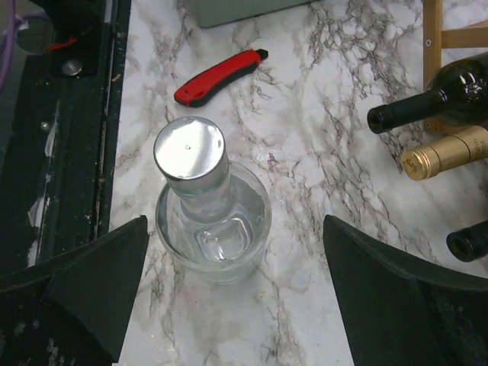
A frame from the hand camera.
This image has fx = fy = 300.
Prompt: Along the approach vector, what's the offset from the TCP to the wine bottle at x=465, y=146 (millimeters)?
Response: About 96 mm, forward only.

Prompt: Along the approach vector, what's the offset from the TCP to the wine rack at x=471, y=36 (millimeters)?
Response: About 243 mm, forward only.

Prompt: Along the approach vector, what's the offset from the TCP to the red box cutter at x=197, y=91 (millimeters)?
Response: About 286 mm, forward only.

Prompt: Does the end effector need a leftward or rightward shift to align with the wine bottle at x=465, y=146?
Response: The answer is right.

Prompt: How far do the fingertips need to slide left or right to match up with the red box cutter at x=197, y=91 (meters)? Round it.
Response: Just about 0.06 m to the left.

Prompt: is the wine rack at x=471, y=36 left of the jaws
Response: No.

